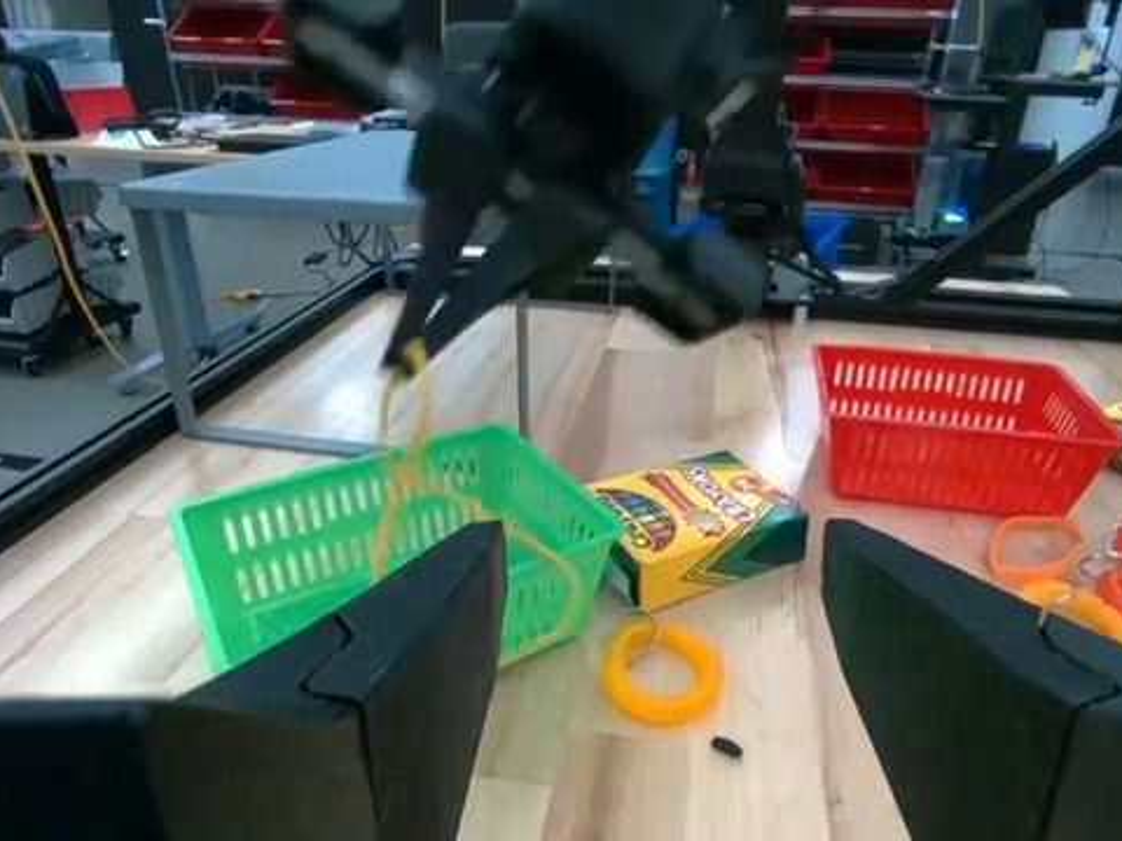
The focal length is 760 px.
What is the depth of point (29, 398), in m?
2.373
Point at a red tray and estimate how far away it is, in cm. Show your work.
Position in the image: (964, 433)
Opposite edges: (823, 417), (1120, 450)
Span in the image = √((1120 - 823)² + (450 - 417)²) = 299 px
True span ≈ 14.7 cm
Distance = focal length · true span / span in the image = 760 · 14.7 / 299 = 37.4 cm
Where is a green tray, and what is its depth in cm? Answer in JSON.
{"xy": [274, 538], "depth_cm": 32.7}
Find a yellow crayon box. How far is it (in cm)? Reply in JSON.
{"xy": [716, 524], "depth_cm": 35.8}
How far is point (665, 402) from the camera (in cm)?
54.5
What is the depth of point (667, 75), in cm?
21.2
